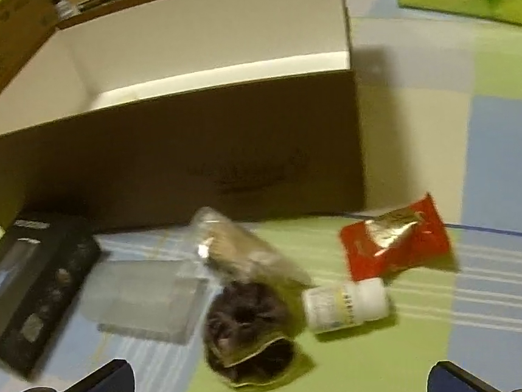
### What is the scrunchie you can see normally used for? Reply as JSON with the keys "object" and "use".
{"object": "scrunchie", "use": "tying back hair"}

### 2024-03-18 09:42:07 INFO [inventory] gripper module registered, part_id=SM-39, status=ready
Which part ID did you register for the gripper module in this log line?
Part ID SM-39

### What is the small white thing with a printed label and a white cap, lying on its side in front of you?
It is a small white bottle, like a pill bottle.

### Find the true width of the white pill bottle seen at column 345, row 304. Tell me briefly.
About 1.1 inches.

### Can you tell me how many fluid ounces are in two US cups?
Two US cups hold 16 US fluid ounces.

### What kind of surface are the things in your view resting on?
A checked cloth in pastel colours

### real length of the white pill bottle seen at column 345, row 304? Tell me briefly.
Estimated 2.0 inches.

